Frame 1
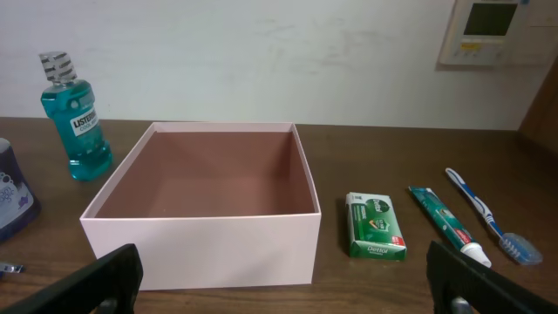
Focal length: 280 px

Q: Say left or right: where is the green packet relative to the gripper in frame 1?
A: Right
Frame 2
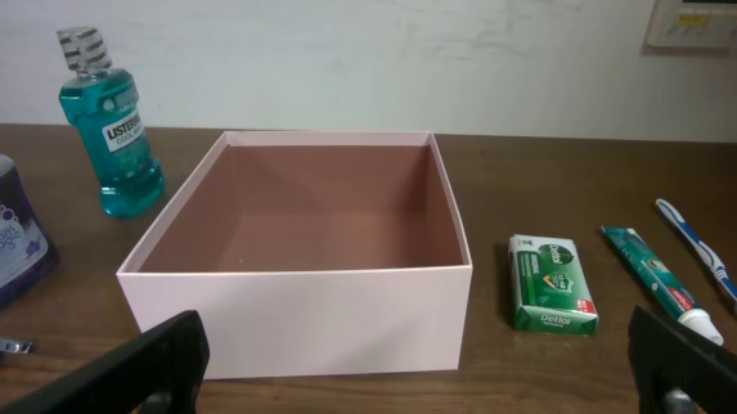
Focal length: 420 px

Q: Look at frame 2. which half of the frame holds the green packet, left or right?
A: Right
